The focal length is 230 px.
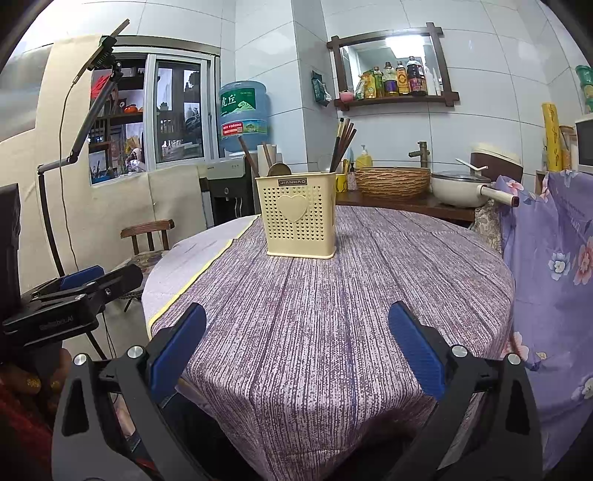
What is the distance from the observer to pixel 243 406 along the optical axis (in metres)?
0.157

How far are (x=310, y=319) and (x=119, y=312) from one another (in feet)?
3.022

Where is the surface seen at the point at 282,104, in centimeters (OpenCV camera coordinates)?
(-7.8, -71.4, 106.5)

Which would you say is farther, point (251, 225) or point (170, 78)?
point (170, 78)

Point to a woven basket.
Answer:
(393, 179)

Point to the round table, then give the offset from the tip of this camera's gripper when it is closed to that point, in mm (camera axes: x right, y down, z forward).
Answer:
(334, 315), offset (42, 53, 126)

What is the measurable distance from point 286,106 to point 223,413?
1242 mm

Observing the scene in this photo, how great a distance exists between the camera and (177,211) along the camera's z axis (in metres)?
1.055

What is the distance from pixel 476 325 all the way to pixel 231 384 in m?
0.264

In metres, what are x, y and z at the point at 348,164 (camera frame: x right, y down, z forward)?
(0.309, -0.452, 1.303)

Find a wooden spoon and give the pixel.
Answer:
(278, 169)

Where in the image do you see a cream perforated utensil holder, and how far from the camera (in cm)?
[299,214], 39.9 cm

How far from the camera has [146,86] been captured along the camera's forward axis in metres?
0.770

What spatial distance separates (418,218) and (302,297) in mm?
509

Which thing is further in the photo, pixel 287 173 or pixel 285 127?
pixel 285 127

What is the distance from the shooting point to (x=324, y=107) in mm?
1165

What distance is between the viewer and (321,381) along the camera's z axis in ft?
0.542

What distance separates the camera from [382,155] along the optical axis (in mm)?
1227

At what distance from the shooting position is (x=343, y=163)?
4.381ft

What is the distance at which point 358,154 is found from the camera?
1.307m

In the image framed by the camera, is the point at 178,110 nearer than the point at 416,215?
No

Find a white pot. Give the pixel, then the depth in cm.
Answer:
(461, 188), 66.4 cm
